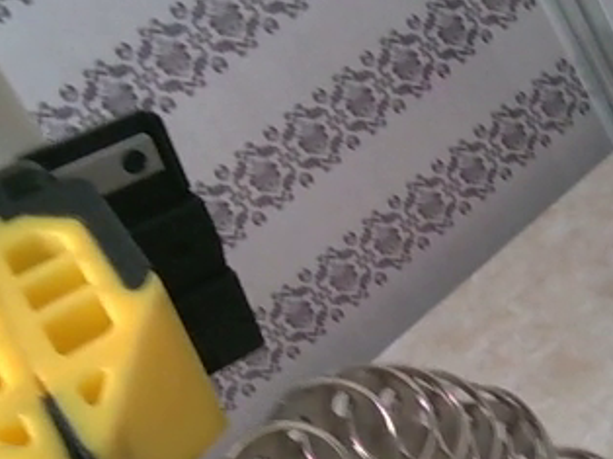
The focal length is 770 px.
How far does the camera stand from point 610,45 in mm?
803

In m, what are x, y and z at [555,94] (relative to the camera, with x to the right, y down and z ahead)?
(0.272, -0.147, 0.828)

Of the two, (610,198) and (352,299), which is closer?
(610,198)

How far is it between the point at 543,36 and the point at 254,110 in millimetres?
320

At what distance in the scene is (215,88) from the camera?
0.734 m

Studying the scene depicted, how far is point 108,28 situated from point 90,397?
62.5 centimetres

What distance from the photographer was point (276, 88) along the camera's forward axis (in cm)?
74.9

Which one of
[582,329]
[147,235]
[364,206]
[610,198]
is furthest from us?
[364,206]

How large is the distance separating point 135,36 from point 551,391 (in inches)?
18.31

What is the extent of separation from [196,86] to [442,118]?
25.0 centimetres

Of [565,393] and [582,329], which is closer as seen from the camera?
[565,393]

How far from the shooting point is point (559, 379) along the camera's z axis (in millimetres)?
566

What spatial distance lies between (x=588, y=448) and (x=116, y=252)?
43.9 centimetres

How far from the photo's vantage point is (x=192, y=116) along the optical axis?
73.3 cm

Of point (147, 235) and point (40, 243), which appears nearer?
point (40, 243)

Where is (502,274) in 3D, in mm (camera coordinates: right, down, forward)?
(195, 44, 745)

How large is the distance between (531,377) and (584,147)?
1.182 ft

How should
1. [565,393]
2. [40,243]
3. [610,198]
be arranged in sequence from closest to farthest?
[40,243] < [565,393] < [610,198]

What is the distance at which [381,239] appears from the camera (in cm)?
80.4

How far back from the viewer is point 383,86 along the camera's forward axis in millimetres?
776

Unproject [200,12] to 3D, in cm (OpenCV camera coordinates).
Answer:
(-9.2, -19.1, 71.8)

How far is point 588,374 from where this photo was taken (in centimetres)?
55.1

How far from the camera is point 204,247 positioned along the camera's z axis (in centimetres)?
19.8
